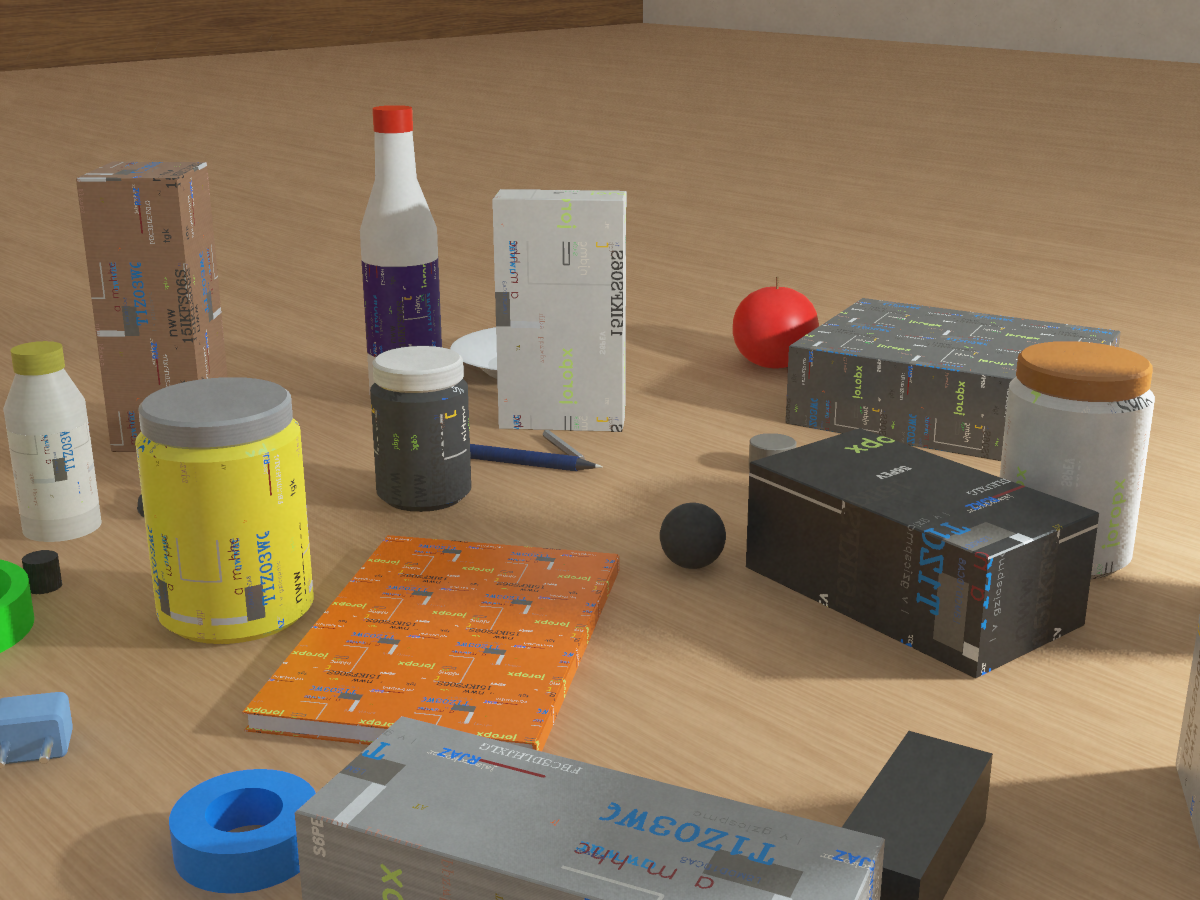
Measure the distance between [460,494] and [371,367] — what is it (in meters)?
0.235

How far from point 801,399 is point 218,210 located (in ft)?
3.526

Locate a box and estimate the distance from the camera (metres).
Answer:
[560, 309], 1.062 metres

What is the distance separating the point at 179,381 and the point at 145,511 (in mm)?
282

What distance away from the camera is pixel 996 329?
1.128m

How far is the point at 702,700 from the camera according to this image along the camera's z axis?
723 mm

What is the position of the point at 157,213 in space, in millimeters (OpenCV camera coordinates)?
(-305, -163, 990)

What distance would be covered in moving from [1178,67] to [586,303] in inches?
119.30

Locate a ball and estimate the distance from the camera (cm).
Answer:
(692,535), 84.4 cm

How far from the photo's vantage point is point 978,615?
28.77 inches

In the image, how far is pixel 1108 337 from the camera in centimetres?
110.6

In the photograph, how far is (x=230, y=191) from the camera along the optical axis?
2.027m

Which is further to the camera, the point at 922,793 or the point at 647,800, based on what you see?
the point at 922,793

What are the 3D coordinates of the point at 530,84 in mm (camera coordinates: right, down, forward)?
(-157, -828, 3255)

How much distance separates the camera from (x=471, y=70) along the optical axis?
11.611ft

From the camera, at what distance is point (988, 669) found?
2.450ft

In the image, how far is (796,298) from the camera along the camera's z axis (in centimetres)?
121.6

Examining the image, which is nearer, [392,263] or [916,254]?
[392,263]

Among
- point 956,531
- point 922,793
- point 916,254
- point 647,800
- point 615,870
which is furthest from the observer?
point 916,254
